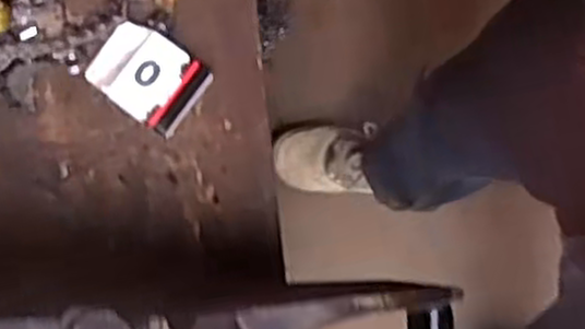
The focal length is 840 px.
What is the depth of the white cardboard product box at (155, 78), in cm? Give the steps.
Edge pixels: (102, 44), (191, 109)
Actual size ≈ 6.5 cm
Apparent size = √((191 - 102)² + (109 - 44)²) = 110 px
Distance = focal length × actual size / apparent size = 840 × 6.5 / 110 = 49.6 cm
